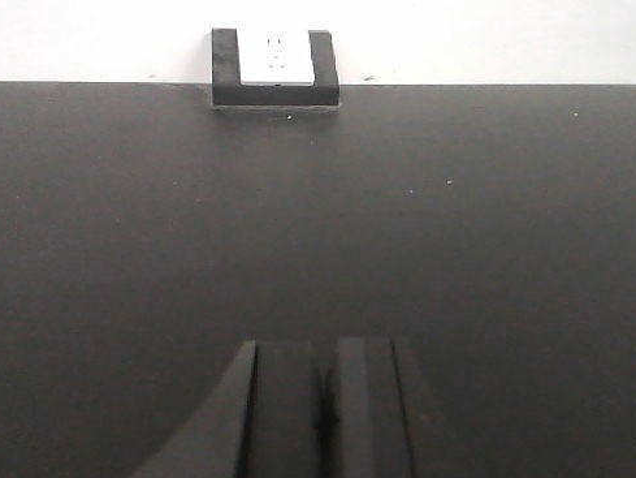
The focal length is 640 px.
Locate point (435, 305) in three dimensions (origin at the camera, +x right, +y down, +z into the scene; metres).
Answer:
(0.075, 0.043, 0.413)

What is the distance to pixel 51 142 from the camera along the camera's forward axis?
614mm

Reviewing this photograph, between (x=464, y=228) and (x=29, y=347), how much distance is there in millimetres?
321

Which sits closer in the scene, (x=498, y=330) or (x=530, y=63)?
(x=498, y=330)

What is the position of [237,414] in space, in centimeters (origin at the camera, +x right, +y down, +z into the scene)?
(-1.2, 2.6, 9.5)

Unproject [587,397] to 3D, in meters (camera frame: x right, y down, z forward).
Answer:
(0.144, 0.085, 0.346)

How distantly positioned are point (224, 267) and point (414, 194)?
19.7 cm

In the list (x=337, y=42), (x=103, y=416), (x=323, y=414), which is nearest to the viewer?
(x=323, y=414)

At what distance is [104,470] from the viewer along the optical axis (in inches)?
11.44

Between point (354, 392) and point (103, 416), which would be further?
point (103, 416)

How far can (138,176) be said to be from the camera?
56.0 centimetres

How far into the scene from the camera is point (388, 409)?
0.096 meters

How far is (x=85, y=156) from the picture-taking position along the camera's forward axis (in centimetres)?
59.1

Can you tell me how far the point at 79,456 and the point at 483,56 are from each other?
2.372 feet

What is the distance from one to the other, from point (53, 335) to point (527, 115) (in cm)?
59.3

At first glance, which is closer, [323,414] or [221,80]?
[323,414]

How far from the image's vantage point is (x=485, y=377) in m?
0.357

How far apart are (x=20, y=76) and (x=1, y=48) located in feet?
0.118

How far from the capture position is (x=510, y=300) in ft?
1.389

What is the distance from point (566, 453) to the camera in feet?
1.023

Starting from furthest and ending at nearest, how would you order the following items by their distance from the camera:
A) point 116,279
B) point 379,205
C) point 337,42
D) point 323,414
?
point 337,42, point 379,205, point 116,279, point 323,414

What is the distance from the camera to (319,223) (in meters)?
0.502

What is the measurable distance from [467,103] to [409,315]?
45.9cm
